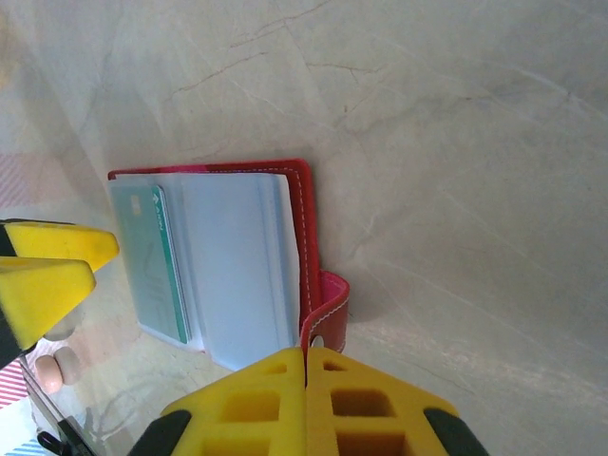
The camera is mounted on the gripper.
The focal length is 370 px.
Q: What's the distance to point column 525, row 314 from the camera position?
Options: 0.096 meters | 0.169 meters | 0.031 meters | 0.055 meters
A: 0.096 meters
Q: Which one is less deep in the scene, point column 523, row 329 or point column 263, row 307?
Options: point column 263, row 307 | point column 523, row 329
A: point column 523, row 329
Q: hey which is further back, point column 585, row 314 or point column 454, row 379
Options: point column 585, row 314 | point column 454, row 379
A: point column 454, row 379
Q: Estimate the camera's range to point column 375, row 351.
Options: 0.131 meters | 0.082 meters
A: 0.131 meters
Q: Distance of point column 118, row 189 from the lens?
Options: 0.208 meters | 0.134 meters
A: 0.208 meters
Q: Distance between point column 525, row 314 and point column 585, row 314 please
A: 0.013 meters.
